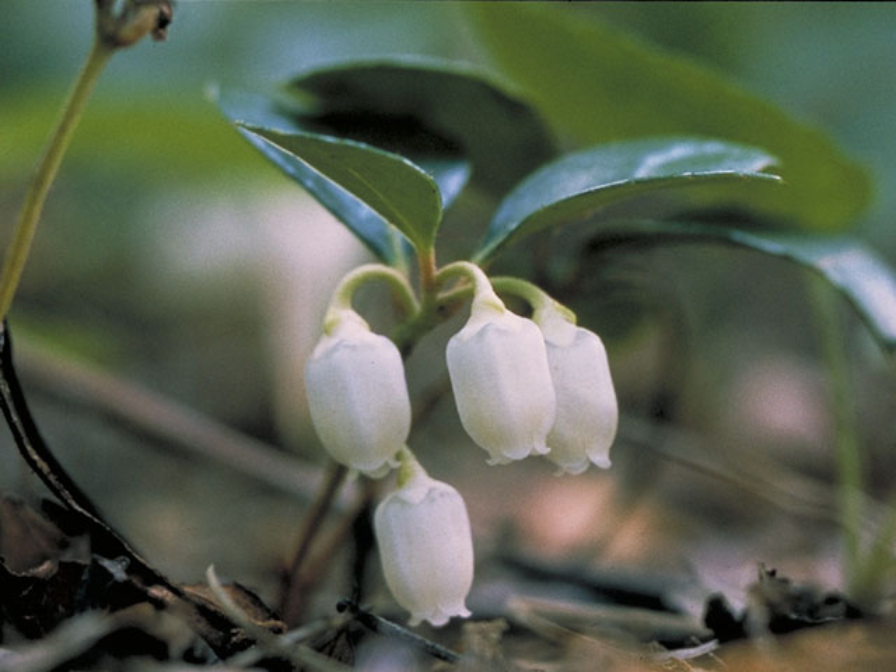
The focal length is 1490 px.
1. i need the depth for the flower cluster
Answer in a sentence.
Judging by eye, the flower cluster is 7.2 centimetres from the camera.
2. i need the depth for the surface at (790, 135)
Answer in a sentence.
Judging by eye, the surface at (790, 135) is 10.0 centimetres from the camera.
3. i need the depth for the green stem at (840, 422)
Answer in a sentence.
Judging by eye, the green stem at (840, 422) is 10.7 centimetres from the camera.
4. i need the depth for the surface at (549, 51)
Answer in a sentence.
Judging by eye, the surface at (549, 51) is 10.3 centimetres from the camera.
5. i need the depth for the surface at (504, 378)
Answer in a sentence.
Judging by eye, the surface at (504, 378) is 7.1 centimetres from the camera.
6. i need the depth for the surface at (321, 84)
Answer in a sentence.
Judging by eye, the surface at (321, 84) is 9.2 centimetres from the camera.
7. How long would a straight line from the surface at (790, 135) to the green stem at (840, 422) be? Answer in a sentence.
Measured in 3D, the distance from the surface at (790, 135) to the green stem at (840, 422) is 2.2 centimetres.
